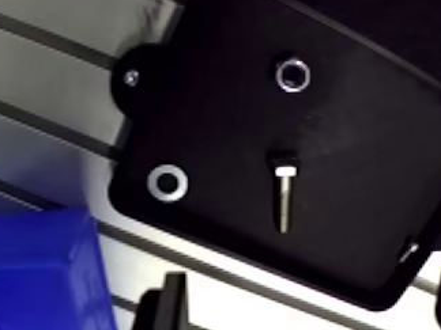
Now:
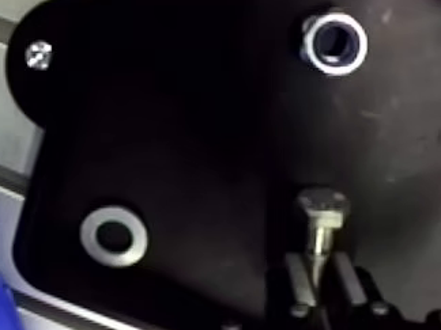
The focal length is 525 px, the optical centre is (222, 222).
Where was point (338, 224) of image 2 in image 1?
[293, 174]
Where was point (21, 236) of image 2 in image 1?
[115, 181]
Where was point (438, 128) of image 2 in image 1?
[355, 120]
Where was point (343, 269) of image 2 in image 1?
[299, 199]
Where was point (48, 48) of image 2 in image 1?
[137, 73]
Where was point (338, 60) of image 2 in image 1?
[294, 84]
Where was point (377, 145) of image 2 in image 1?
[319, 131]
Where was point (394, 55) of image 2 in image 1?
[327, 80]
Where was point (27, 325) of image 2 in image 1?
[104, 247]
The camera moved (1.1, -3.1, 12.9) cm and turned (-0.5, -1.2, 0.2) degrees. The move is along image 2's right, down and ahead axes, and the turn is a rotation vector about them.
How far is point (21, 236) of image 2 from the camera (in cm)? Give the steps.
In image 1: (115, 181)
Lens distortion: too large to triangulate
Depth: about 16.2 cm
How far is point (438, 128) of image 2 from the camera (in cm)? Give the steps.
In image 1: (355, 120)
Lens distortion: too large to triangulate
Depth: about 16.0 cm
